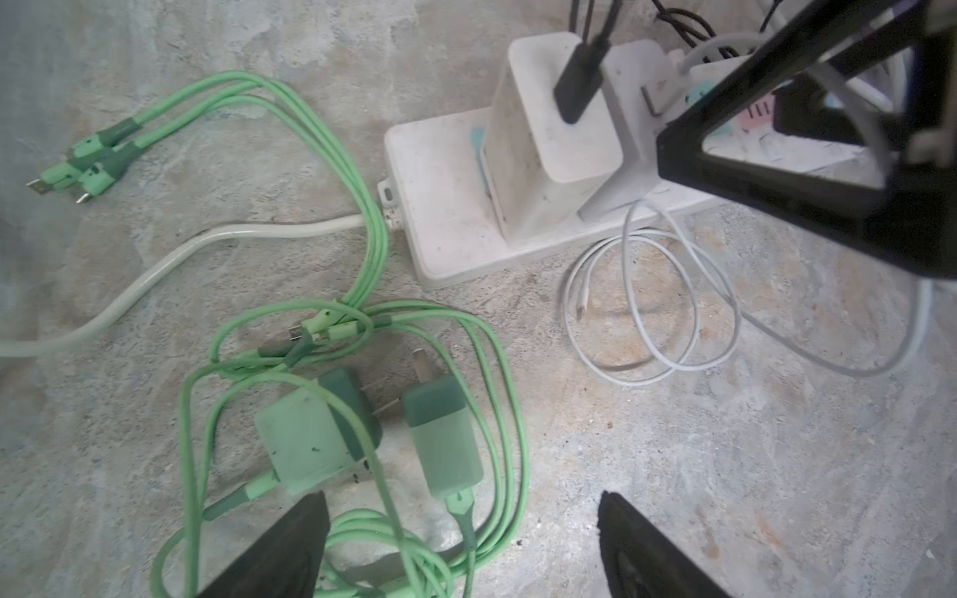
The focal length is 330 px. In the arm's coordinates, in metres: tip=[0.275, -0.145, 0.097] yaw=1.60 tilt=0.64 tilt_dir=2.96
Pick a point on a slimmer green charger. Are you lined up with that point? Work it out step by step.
Slimmer green charger: pixel (447, 450)
Where the gripper would land if lowered straight down: (440, 463)
Gap right in the picture ≈ 0.003 m
Gap up in the picture ≈ 0.005 m
Picture right, in the arm's axes = (cos(yaw), sin(yaw)) = (cos(1.60), sin(1.60)) = (-0.029, 1.000)
Picture up, in the arm's axes = (-sin(yaw), cos(yaw)) = (-1.000, -0.029)
Move = gap right * picture right + gap up * picture up = 0.003 * (-0.029, 1.000) + 0.005 * (-1.000, -0.029) = (-0.005, 0.003) m
Goal = tip + move = (0.275, -0.145) + (-0.005, 0.003) = (0.270, -0.142) m
Distance to move = sqrt((-0.005)^2 + 0.003^2) = 0.006 m
Lined up (within 0.02 m)? 0.006 < 0.02, so yes
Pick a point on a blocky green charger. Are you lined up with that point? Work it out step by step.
Blocky green charger: pixel (305, 440)
Where the gripper would land if lowered straight down: (440, 463)
Gap right in the picture ≈ -0.059 m
Gap up in the picture ≈ 0.009 m
Picture right, in the arm's axes = (cos(yaw), sin(yaw)) = (cos(1.60), sin(1.60)) = (-0.029, 1.000)
Picture up, in the arm's axes = (-sin(yaw), cos(yaw)) = (-1.000, -0.029)
Move = gap right * picture right + gap up * picture up = -0.059 * (-0.029, 1.000) + 0.009 * (-1.000, -0.029) = (-0.007, -0.059) m
Goal = tip + move = (0.275, -0.145) + (-0.007, -0.059) = (0.268, -0.204) m
Distance to move = sqrt((-0.007)^2 + (-0.059)^2) = 0.059 m
Lined up (within 0.02 m)? 0.059 >= 0.02, so no
